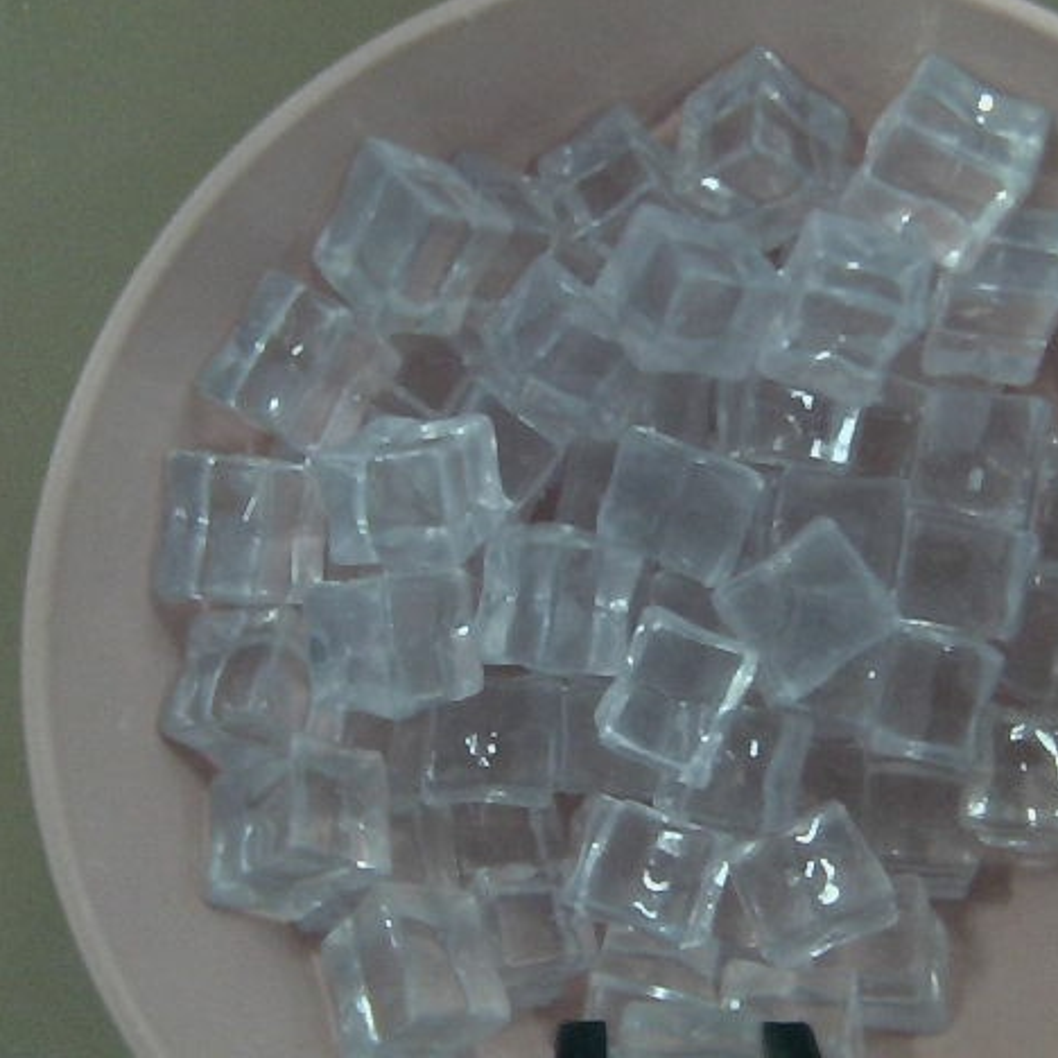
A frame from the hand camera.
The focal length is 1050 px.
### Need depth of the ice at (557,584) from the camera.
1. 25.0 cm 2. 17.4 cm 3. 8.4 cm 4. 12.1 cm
2. 17.4 cm

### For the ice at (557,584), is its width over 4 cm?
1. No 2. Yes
1. No

